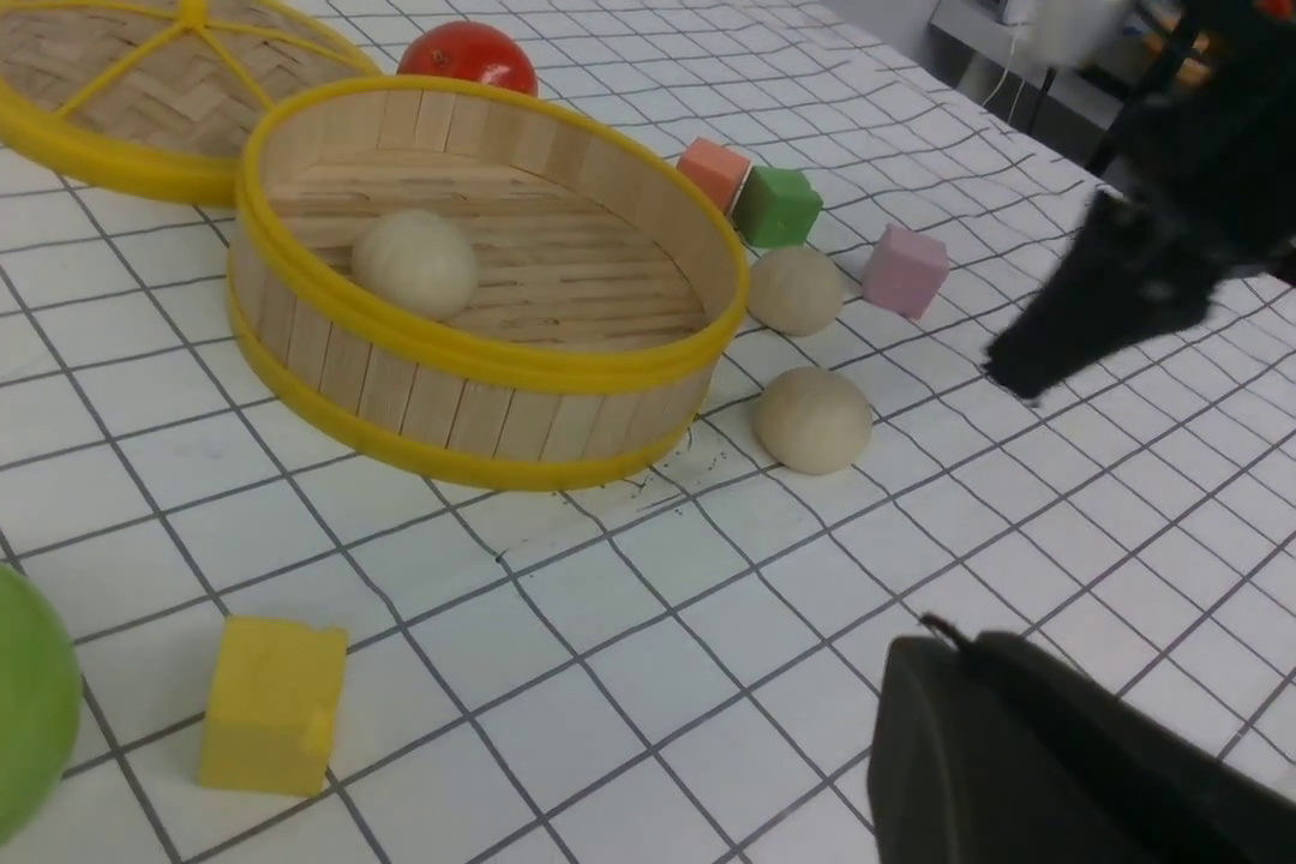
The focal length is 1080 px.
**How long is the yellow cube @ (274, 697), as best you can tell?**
About 1.8 inches

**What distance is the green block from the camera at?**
About 24.9 inches

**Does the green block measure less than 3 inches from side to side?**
Yep

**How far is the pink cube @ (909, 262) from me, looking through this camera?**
About 23.9 inches

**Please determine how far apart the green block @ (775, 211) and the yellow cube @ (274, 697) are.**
About 17.6 inches

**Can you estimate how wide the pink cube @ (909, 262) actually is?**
About 1.7 inches

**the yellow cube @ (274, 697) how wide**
About 1.3 inches

